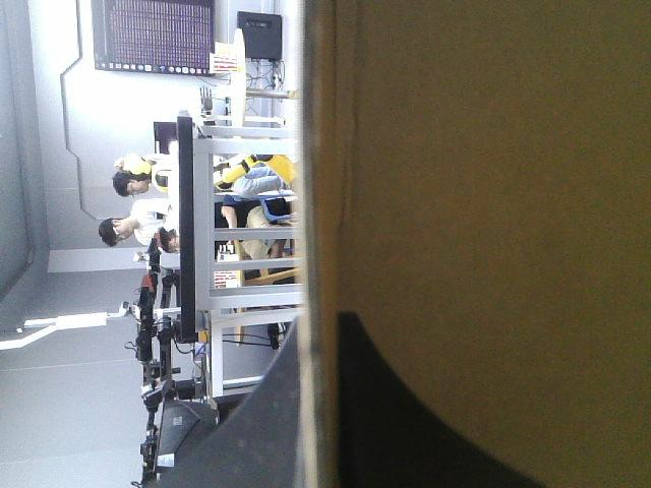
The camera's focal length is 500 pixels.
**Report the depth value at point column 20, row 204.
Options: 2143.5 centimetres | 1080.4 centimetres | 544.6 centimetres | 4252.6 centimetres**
544.6 centimetres

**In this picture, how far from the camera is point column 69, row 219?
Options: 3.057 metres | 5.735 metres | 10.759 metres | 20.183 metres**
5.735 metres

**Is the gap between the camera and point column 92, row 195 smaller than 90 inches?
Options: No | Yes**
No

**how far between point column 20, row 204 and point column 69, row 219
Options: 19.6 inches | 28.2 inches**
19.6 inches

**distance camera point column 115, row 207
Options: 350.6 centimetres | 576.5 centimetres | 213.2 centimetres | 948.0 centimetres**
576.5 centimetres

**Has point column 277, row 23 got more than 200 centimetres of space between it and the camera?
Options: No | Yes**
Yes

